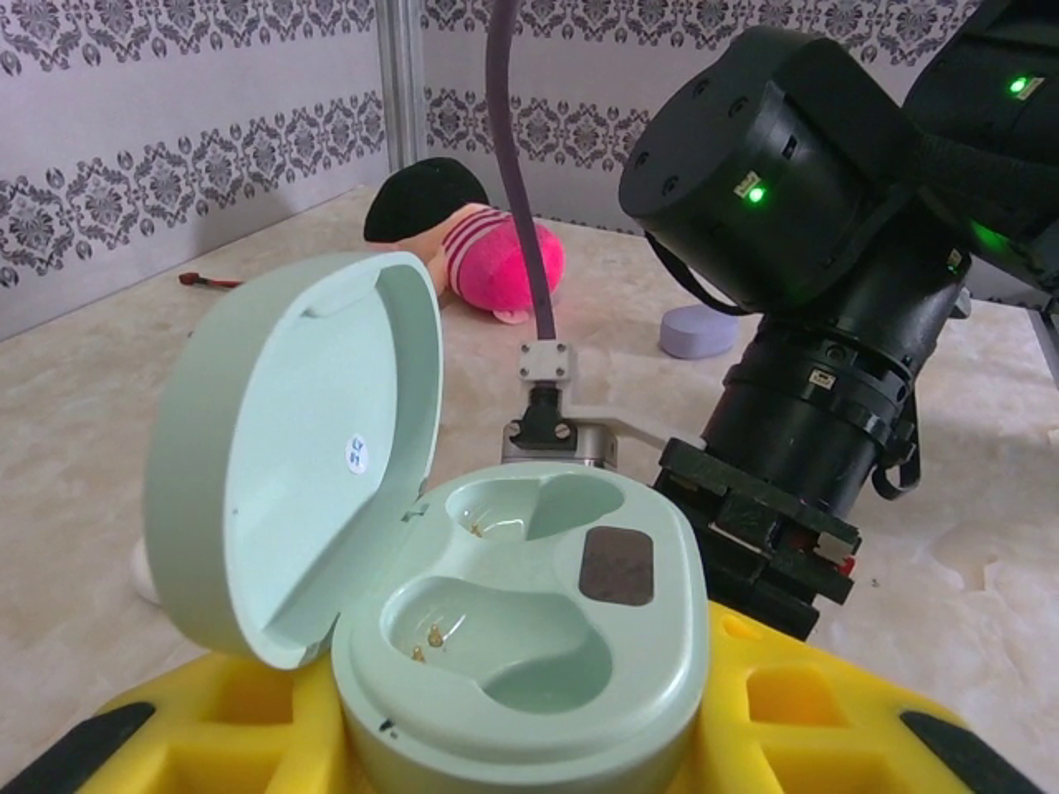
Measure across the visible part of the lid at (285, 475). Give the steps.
Physical size ≈ 4.1 cm
Edges: (244, 654), (336, 255)
Size in the image = √((336 − 244)² + (654 − 255)²) = 409 px
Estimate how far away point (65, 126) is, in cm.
48.0
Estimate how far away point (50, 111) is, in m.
0.469
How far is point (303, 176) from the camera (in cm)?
71.1
